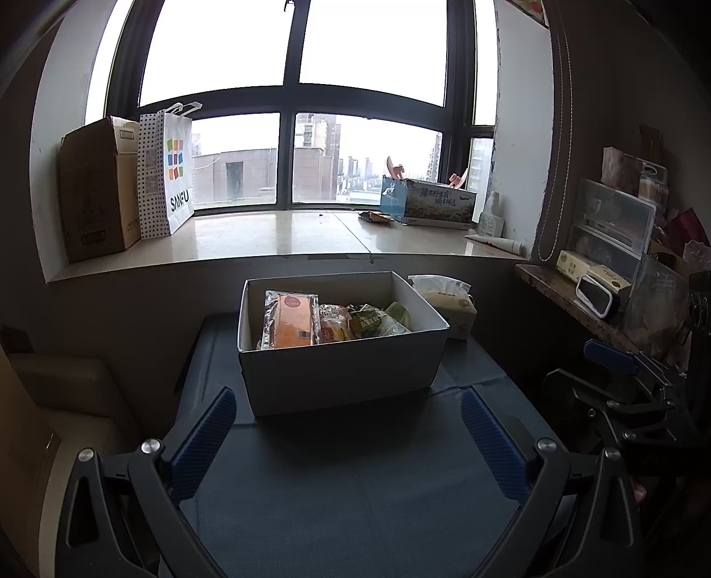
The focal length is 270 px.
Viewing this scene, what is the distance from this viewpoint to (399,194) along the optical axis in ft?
2.964

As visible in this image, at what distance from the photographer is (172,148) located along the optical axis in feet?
2.051

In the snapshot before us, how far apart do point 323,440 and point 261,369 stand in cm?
12.6

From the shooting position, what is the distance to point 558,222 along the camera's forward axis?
2.186 feet

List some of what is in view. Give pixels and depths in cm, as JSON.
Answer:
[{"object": "SANFU paper bag", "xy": [171, 178], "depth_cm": 66.3}, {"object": "shelf", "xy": [573, 298], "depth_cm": 54.7}, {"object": "white cardboard box", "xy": [342, 369], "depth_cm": 35.1}, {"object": "printed box", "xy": [429, 202], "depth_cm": 88.9}, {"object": "dark blue table", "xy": [355, 489], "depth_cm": 27.3}, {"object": "orange packet", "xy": [293, 320], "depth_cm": 39.6}]

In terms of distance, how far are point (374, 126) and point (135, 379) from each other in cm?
126.4

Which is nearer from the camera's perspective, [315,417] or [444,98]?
[315,417]

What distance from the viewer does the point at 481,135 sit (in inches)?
34.54

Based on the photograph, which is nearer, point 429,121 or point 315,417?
point 315,417

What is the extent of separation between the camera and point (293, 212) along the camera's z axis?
957 millimetres

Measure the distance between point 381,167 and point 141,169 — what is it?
3.033 ft

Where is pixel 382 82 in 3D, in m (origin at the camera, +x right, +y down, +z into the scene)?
(0.133, -0.932, 0.838)

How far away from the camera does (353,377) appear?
0.364 m

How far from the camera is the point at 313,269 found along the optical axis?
1.931 feet

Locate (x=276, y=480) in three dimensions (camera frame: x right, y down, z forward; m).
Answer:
(-0.089, 0.207, 0.273)

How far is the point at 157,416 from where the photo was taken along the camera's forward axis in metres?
0.683

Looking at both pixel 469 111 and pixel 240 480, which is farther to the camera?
pixel 469 111

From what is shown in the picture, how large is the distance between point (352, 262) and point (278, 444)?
16.18 inches
